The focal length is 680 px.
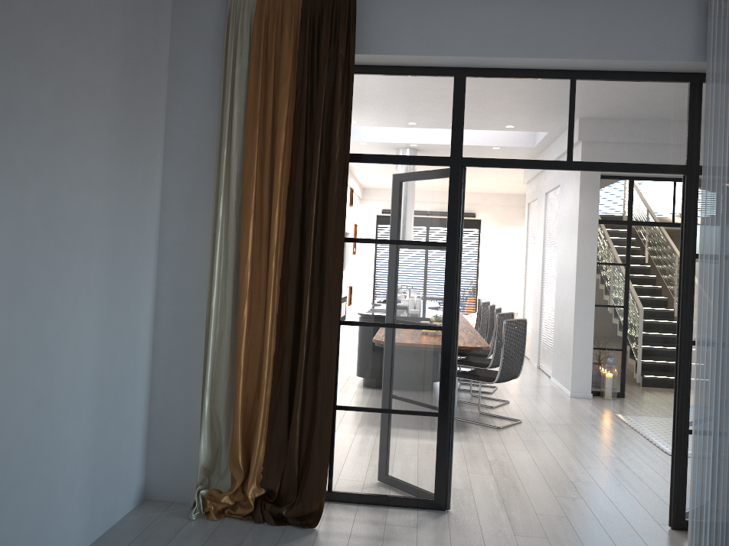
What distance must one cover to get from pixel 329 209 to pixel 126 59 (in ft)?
4.36

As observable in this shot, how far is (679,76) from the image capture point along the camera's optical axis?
13.2 ft

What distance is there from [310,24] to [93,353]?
2190 mm

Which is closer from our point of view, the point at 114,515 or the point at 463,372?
the point at 114,515

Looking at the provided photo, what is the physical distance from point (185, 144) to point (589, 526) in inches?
129

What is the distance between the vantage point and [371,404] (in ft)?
13.8

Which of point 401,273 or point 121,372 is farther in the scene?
point 401,273

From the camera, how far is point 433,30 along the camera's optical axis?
3.92 meters

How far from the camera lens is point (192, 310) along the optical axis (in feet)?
13.3

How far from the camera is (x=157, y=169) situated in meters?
3.99

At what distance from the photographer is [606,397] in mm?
8146

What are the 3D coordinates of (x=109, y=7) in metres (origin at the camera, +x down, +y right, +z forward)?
(-1.30, -1.25, 3.27)

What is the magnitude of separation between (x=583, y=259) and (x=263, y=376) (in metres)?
5.42

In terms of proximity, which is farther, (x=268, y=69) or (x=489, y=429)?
(x=489, y=429)

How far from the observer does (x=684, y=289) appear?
158 inches

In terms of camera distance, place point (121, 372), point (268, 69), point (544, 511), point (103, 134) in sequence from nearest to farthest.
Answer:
point (103, 134)
point (121, 372)
point (268, 69)
point (544, 511)

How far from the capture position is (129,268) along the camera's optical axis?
369cm

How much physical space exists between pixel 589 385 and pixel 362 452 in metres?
4.80

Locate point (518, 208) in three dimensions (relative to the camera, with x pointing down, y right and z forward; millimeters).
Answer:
(-1573, 3744, 16459)

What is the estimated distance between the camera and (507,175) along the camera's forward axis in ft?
43.6

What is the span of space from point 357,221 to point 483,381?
2.89m

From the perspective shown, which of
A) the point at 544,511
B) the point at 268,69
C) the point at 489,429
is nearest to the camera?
the point at 268,69

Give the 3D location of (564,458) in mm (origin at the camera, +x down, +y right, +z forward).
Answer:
(1477, 1595, 5471)
